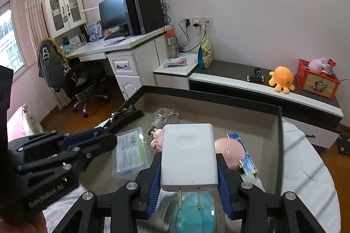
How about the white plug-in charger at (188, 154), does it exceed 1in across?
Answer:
Yes
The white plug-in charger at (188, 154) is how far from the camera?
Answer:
106mm
